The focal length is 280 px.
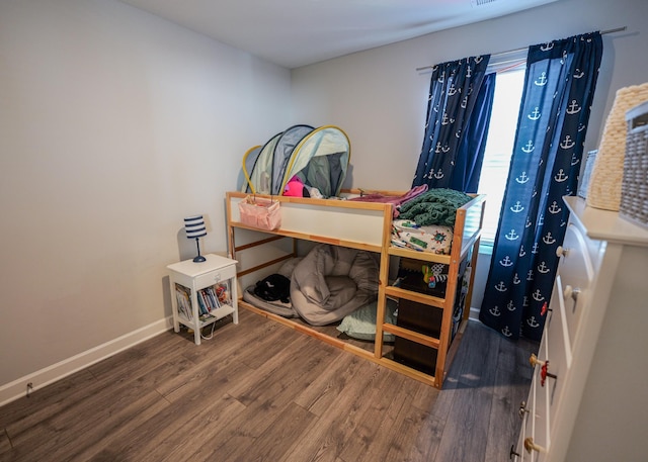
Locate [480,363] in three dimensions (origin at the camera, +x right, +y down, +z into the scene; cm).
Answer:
(109, 92, 194)

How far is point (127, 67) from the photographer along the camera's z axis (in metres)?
1.85

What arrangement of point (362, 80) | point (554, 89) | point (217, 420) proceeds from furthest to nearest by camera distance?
point (362, 80) → point (554, 89) → point (217, 420)

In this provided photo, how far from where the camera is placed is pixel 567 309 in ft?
2.53

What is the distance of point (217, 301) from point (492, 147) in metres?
2.57

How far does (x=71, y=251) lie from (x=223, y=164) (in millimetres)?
1274

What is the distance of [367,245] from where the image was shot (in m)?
1.81

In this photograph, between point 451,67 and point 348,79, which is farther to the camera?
point 348,79

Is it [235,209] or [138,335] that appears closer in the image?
[138,335]

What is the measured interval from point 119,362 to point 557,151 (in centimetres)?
329

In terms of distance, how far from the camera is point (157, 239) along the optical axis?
84.3 inches

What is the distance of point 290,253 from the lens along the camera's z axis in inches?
133

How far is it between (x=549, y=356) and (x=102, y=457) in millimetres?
1900

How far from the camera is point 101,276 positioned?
6.15ft

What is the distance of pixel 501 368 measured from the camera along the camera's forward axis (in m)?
1.88

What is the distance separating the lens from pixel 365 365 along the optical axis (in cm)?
190

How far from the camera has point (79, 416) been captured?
4.87ft

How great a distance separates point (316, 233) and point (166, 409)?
1.36 metres

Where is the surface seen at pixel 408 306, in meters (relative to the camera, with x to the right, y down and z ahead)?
(0.55, 0.50, 1.81)

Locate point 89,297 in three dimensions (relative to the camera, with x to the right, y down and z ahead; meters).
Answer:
(-1.55, 0.44, 1.84)

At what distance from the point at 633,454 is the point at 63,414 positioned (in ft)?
7.50

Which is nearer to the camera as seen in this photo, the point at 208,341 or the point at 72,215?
the point at 72,215

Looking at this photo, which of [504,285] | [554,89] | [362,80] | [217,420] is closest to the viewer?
[217,420]
